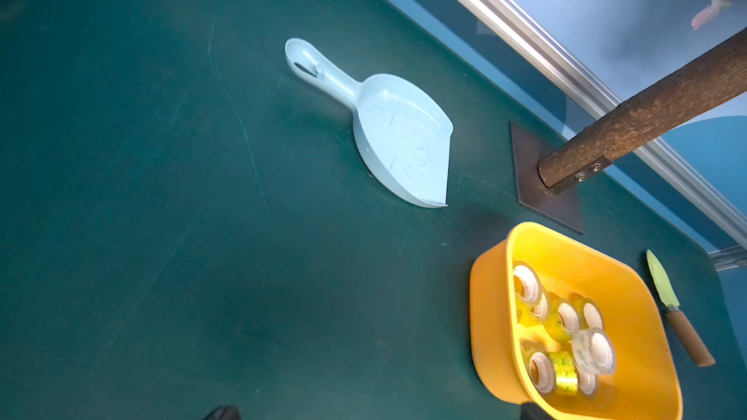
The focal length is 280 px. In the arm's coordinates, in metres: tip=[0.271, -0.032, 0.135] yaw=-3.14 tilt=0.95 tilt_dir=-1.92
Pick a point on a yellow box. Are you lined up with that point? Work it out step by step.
Yellow box: at (638, 400)
Spot straight below the gripper: (304, 387)
Gap right in the picture ≈ 0.351 m
Gap up in the picture ≈ -0.020 m
Picture right, in the arm's axes = (cos(yaw), sin(yaw)) = (cos(-3.14), sin(-3.14)) = (-1.000, -0.002)
Picture up, in the arm's axes = (-sin(yaw), cos(yaw)) = (0.002, -1.000)
Move = gap right · picture right + gap up · picture up = 0.351 · (-1.000, -0.002) + (-0.020) · (0.002, -1.000) = (-0.351, 0.019) m
New position = tip + move = (0.271, -0.032) + (-0.351, 0.019) = (-0.080, -0.013) m
Distance to move = √((-0.351)² + 0.019²) = 0.352 m
Lined up (within 0.02 m)? 0.352 ≥ 0.02, so no
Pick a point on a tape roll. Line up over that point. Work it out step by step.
Tape roll: at (593, 350)
Spot straight below the gripper: (304, 387)
Gap right in the picture ≈ 0.288 m
Gap up in the picture ≈ 0.028 m
Picture right, in the arm's axes = (cos(yaw), sin(yaw)) = (cos(-3.14), sin(-3.14)) = (-1.000, -0.002)
Picture up, in the arm's axes = (-sin(yaw), cos(yaw)) = (0.002, -1.000)
Move = gap right · picture right + gap up · picture up = 0.288 · (-1.000, -0.002) + 0.028 · (0.002, -1.000) = (-0.288, -0.029) m
New position = tip + move = (0.271, -0.032) + (-0.288, -0.029) = (-0.017, -0.061) m
Distance to move = √((-0.288)² + (-0.029)²) = 0.289 m
Already lined up (within 0.02 m)? 0.289 ≥ 0.02, so no
